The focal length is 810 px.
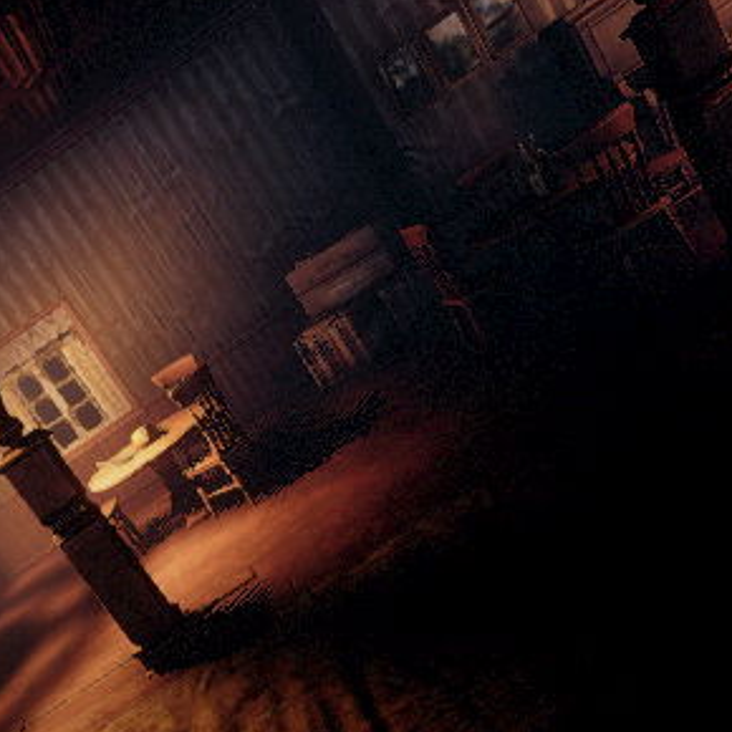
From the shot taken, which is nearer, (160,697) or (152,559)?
(160,697)

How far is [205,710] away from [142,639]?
3.12ft

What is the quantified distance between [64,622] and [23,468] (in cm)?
280

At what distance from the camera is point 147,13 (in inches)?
292

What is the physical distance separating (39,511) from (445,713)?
2.70 metres

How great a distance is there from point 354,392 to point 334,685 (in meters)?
4.74

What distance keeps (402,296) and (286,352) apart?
68.3 inches

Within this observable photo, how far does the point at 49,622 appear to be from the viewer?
6.86m

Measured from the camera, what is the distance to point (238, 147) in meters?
9.57

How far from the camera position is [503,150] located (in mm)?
8072

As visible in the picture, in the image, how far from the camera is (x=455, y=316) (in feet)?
24.0

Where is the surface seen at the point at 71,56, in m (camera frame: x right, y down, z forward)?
(-2.55, -2.65, 6.97)

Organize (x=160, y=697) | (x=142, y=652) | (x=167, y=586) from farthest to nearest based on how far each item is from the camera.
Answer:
(x=167, y=586) → (x=142, y=652) → (x=160, y=697)

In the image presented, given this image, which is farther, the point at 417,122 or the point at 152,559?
the point at 417,122

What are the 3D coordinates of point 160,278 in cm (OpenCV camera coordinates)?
(-245, -103, 947)

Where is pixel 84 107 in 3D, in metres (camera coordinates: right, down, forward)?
(-3.10, -2.82, 8.82)

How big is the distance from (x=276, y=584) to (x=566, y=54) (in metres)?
6.14

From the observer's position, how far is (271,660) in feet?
13.6

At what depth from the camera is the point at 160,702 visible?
4.33 metres

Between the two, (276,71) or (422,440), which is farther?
(276,71)

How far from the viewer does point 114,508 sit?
7077mm

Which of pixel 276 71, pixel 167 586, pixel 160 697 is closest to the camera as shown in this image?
pixel 160 697

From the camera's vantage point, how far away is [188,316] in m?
9.60
